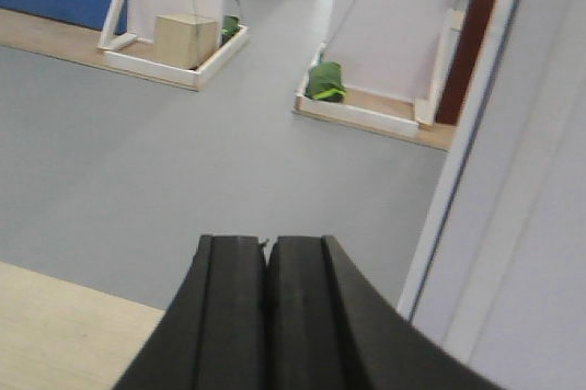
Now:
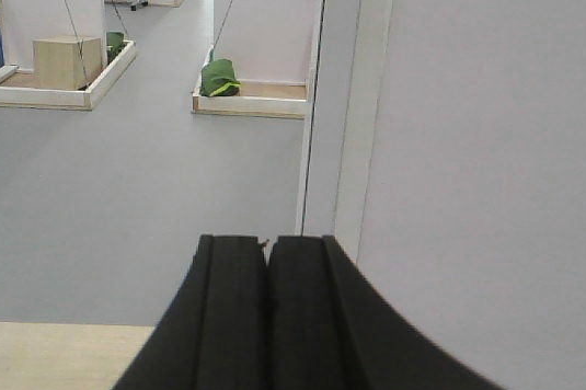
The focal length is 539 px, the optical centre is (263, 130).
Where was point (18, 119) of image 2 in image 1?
[130, 88]
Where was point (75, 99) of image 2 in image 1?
[185, 78]
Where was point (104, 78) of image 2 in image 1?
[214, 61]
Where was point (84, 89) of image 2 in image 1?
[195, 69]
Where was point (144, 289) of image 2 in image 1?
hidden
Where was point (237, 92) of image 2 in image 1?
[341, 99]
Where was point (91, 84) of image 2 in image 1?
[201, 66]
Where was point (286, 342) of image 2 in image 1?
on the gripper
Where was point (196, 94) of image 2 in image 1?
[300, 94]
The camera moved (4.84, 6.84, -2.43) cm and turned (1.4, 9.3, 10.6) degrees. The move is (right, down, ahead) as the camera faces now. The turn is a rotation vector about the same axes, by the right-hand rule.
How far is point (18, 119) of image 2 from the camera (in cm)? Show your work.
Match in image 1: (130, 88)
Lens distortion: small
With the camera's turn undone = (130, 88) rotated by (-1.4, -9.3, -10.6) degrees = (28, 134)
Disparity in y = 134 - 119 = 15 px
Pixels from centre = 134 - 130 = 4 px
Depth = (focal length * move down - pixels from centre * move ahead) / disparity = (539 * 6.84 - 4 * (-2.43)) / 15 = (3686.76 - (-9.72)) / 15 = 3696.48 / 15 = 246.4 cm
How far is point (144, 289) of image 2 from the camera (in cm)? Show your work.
Match in image 1: hidden, so can't triangulate
Depth by eye ~ 146.9 cm
